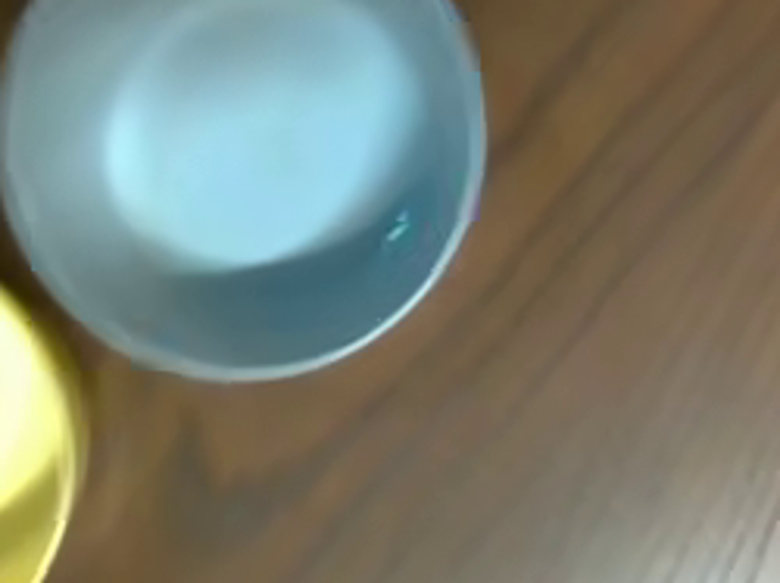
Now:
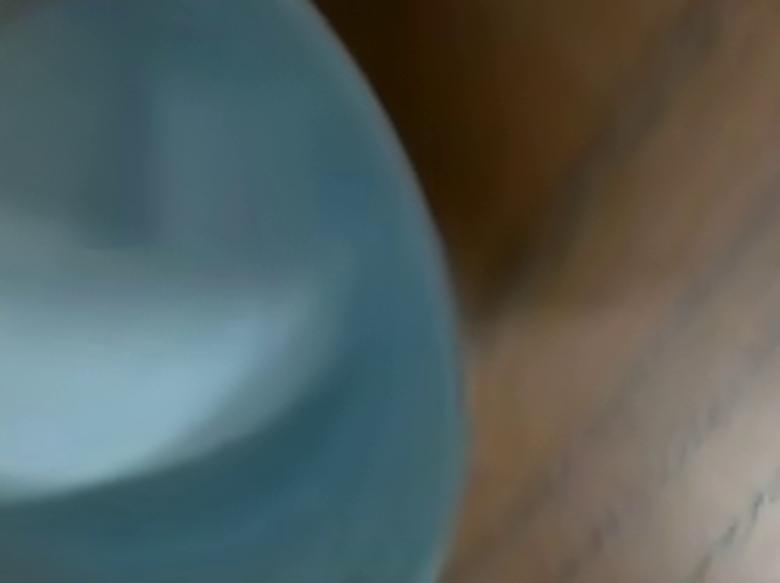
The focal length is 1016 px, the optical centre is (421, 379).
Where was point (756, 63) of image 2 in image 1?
[600, 75]
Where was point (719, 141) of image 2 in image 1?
[583, 109]
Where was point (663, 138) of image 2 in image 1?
[558, 106]
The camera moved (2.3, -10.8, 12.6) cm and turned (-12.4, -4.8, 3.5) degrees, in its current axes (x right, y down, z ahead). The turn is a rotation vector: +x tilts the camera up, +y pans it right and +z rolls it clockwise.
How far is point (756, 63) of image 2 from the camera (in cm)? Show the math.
Same point in image 1: (600, 75)
Lens distortion: small
With the camera's turn undone = (600, 75) rotated by (12.4, 4.8, -3.5) degrees = (683, -209)
Disparity in y = -209 - 63 = -272 px
Pixels from centre = -209 - 379 = -588 px
Depth = (focal length * move down - pixels from centre * move ahead) / disparity = (1016 * (-10.8) - (-588) * 12.6) / (-272) = (-10972.8 - (-7408.8)) / (-272) = -3564 / (-272) = 13.1 cm
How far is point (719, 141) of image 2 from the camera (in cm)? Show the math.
Same point in image 1: (583, 109)
Lens distortion: small
With the camera's turn undone = (583, 109) rotated by (12.4, 4.8, -3.5) degrees = (665, -166)
Disparity in y = -166 - 141 = -307 px
Pixels from centre = -166 - 379 = -545 px
Depth = (focal length * move down - pixels from centre * move ahead) / disparity = (1016 * (-10.8) - (-545) * 12.6) / (-307) = (-10972.8 - (-6867)) / (-307) = -4105.8 / (-307) = 13.4 cm
